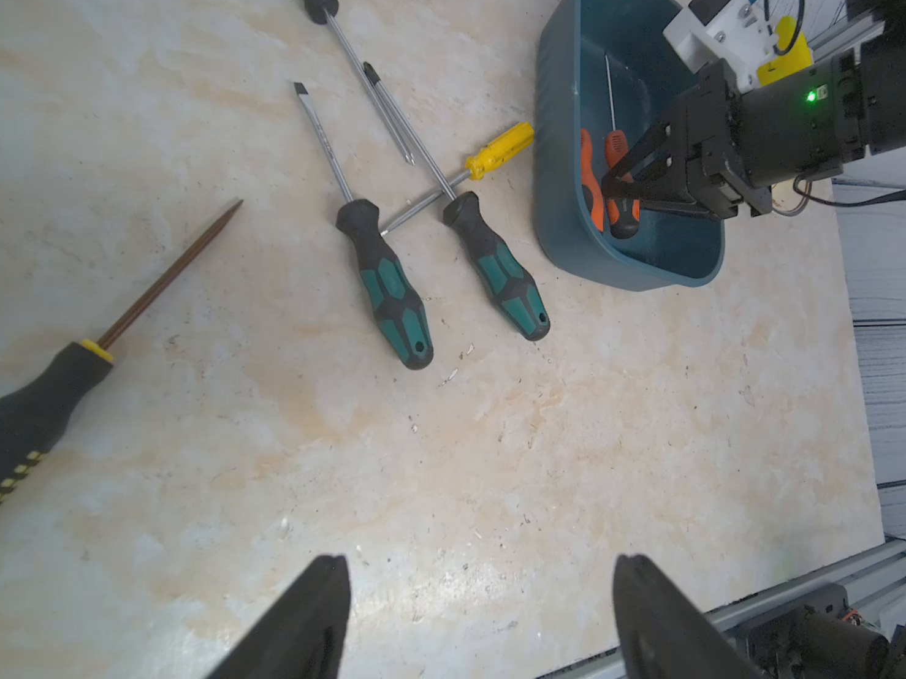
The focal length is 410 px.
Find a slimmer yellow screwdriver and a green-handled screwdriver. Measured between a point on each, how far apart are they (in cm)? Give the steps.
Slimmer yellow screwdriver: pixel (514, 138), depth ≈ 31.7 cm
Green-handled screwdriver: pixel (510, 284), depth ≈ 27.9 cm
Gap in the image plane ≈ 11.0 cm
Depth gap = 31.7 - 27.9 = 3.8 cm
Straight-line distance = √(gap in the image plane² + depth gap²) = √(11.0² + 3.8²) = 11.6 cm
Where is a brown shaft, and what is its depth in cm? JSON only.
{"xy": [195, 248], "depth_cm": 21.5}
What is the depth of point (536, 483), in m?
0.299
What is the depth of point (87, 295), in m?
0.195
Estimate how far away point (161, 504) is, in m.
0.197
